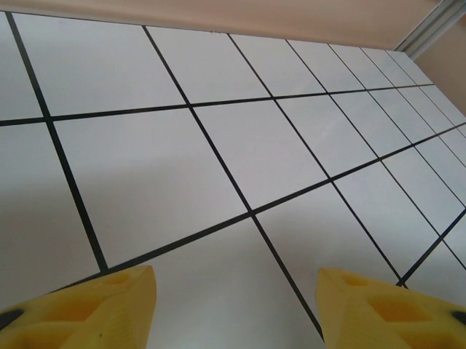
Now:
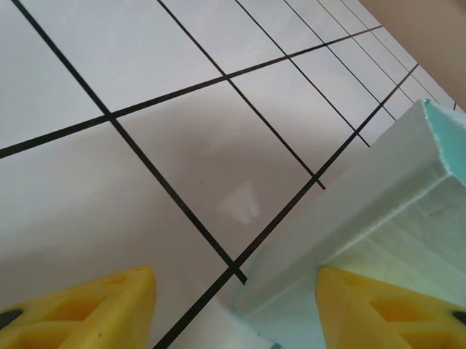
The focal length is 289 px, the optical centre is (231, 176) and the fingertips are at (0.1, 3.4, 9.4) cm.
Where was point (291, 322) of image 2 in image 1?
out of view
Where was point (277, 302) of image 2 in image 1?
out of view
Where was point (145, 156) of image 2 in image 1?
[275, 250]
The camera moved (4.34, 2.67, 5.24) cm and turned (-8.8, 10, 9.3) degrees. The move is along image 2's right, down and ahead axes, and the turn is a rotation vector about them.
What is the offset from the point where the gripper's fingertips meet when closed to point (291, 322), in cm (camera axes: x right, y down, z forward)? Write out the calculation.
Same point in image 1: out of view, so can't triangulate
Estimated depth ~ 11.3 cm
Right of the camera = (x - centre x) * depth / focal length = (291 - 231) * 11.3 / 289 = 2.3 cm
Down from the camera = (y - centre y) * depth / focal length = (322 - 176) * 11.3 / 289 = 5.7 cm
From the fingertips = (right, down, depth) - fingertips = (2.3, 5.7, 11.3) - (0.1, 3.4, 9.4) = (2.2, 2.3, 1.9) cm
If I closed now, would that point be between the fingertips? no
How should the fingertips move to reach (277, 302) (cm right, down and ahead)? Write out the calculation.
Same point in image 1: out of view, so can't triangulate
Estimated depth ~ 10.6 cm
Right of the camera = (x - centre x) * depth / focal length = (277 - 231) * 10.6 / 289 = 1.7 cm
Down from the camera = (y - centre y) * depth / focal length = (302 - 176) * 10.6 / 289 = 4.6 cm
From the fingertips = (right, down, depth) - fingertips = (1.7, 4.6, 10.6) - (0.1, 3.4, 9.4) = (1.6, 1.2, 1.2) cm
If I closed now, would that point be between the fingertips? maybe
